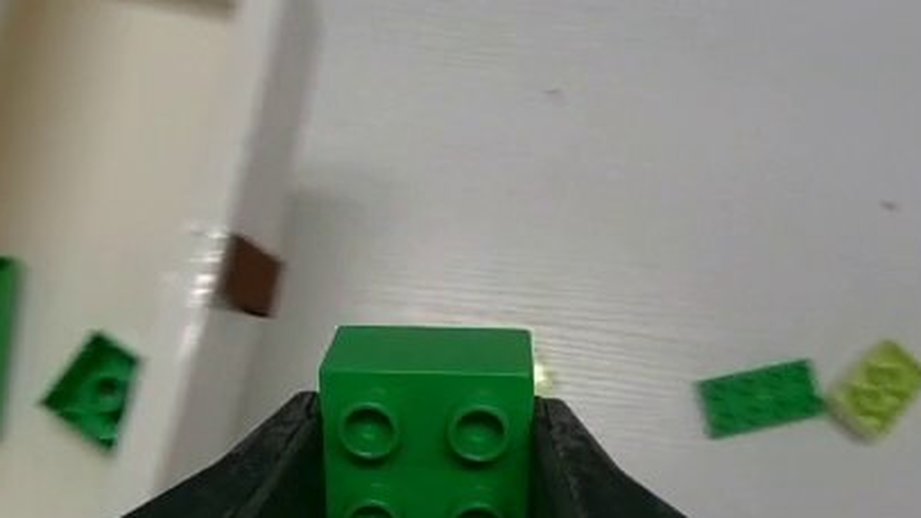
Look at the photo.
Query: Coming at the dark green lego located at (426, 408) from the side opposite the yellow-green lego located at (870, 399): is that the right or left in the camera image?
Result: Left.
Query: If you stood facing the lens, would the dark green lego located at (426, 408) be on your right compared to the yellow-green lego located at (870, 399)?
Result: Yes.
